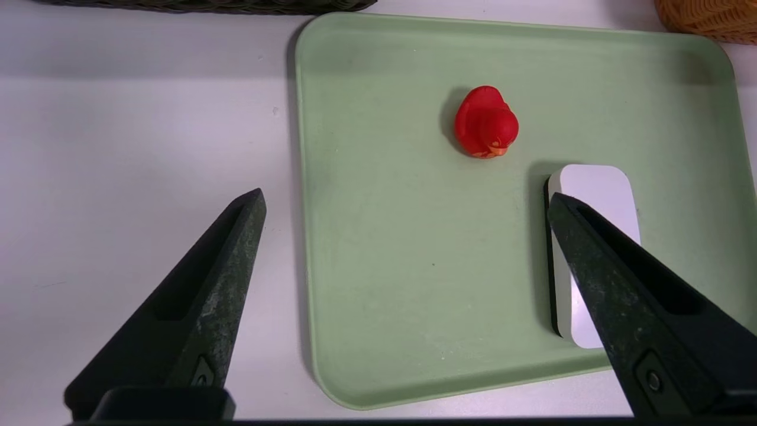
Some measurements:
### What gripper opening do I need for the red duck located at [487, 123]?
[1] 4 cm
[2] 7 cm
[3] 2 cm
[1] 4 cm

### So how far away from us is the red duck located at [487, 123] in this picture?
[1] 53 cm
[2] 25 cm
[2] 25 cm

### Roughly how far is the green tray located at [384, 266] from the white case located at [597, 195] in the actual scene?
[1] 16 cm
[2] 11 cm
[1] 16 cm

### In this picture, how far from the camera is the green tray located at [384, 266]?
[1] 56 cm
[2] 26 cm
[2] 26 cm

